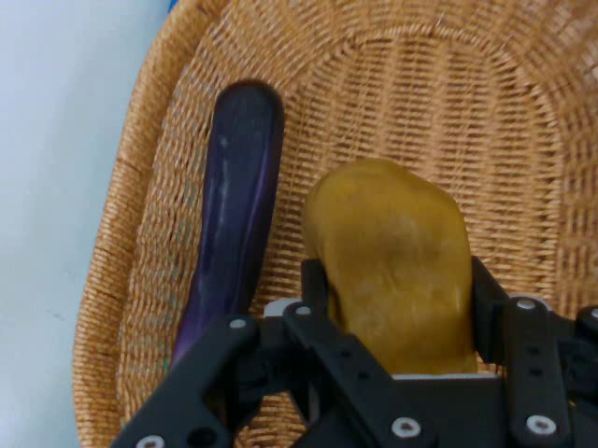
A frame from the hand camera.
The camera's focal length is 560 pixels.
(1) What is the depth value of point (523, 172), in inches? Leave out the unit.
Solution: 11.2
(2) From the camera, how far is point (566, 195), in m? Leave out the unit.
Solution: 0.276
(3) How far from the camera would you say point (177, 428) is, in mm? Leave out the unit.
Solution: 102
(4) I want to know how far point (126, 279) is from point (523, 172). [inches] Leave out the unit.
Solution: 8.1
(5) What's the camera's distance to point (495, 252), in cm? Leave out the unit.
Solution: 27.9
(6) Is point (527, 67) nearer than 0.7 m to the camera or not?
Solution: Yes.
